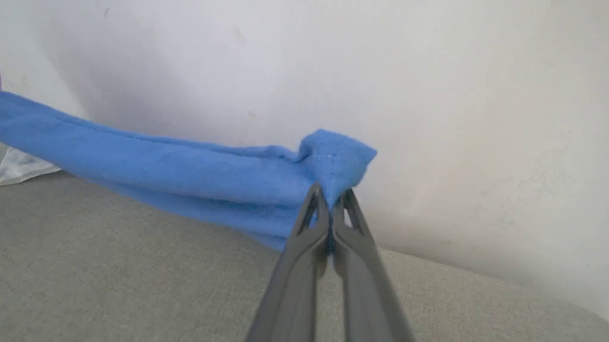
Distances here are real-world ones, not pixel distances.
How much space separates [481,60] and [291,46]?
0.153 m

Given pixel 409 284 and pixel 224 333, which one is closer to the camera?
pixel 224 333

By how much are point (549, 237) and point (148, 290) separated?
411 millimetres

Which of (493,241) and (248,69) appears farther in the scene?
(493,241)

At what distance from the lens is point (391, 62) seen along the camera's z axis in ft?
0.762

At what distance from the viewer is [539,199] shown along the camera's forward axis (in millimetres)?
286

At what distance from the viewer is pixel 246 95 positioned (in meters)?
0.304

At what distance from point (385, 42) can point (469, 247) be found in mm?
293

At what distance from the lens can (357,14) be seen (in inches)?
8.37

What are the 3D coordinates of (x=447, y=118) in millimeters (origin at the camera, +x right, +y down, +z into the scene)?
(129, -47, 253)

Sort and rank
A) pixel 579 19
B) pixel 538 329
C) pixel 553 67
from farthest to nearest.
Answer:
1. pixel 538 329
2. pixel 553 67
3. pixel 579 19

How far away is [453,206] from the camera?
0.329m

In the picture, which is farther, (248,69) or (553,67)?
(248,69)

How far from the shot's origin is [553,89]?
0.678ft

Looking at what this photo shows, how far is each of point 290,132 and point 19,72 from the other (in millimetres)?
374

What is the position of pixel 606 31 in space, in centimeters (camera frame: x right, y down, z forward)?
(20.4, -9.4, 16.8)

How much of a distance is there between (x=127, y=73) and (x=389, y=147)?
29.7 cm

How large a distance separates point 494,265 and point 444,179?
0.578 ft

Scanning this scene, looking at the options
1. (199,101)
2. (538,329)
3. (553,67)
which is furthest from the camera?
(199,101)

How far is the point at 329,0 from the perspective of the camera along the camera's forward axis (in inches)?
8.34

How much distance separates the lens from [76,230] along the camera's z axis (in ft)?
0.885

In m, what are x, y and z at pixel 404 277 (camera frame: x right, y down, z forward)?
(0.092, 0.098, 0.270)

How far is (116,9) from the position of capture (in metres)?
0.275
